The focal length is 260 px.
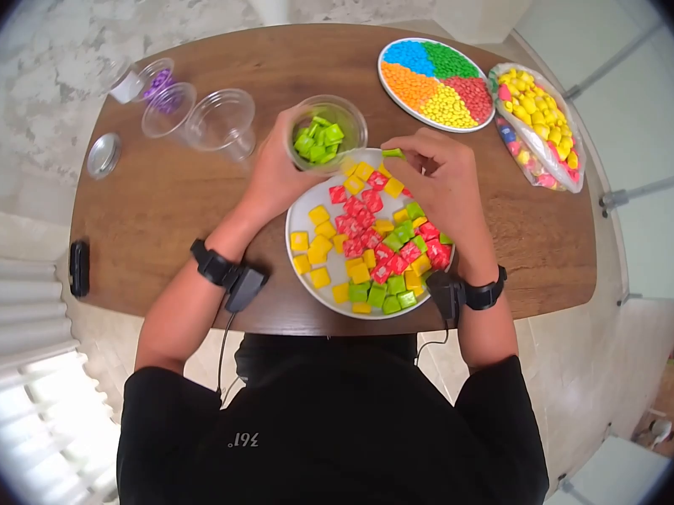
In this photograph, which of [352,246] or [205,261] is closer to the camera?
[205,261]

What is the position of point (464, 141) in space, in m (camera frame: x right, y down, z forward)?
(0.219, -0.188, 0.375)

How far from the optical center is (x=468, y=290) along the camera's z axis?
279 millimetres

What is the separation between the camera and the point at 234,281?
0.31m

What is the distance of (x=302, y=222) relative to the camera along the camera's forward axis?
1.126 feet

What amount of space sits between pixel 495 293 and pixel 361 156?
0.25m

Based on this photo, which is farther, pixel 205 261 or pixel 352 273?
pixel 352 273

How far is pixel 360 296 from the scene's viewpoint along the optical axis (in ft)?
1.07

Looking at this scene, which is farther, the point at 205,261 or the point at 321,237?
the point at 321,237

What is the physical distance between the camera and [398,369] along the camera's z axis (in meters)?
0.50

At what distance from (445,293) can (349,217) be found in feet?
0.51

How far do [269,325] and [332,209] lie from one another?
1.120 feet

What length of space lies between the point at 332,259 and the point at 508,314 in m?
0.26

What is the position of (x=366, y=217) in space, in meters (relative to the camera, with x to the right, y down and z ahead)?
(0.039, -0.046, 0.339)

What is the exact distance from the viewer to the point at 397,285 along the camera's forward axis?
1.074 ft

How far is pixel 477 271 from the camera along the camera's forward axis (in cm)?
25.3

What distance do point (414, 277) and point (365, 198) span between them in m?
0.12

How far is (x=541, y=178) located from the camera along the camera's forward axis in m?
0.36

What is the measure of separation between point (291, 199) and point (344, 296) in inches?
5.51

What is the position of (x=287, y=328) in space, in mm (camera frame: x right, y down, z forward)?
(-108, 170, 551)

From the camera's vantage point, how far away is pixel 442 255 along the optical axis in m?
0.33
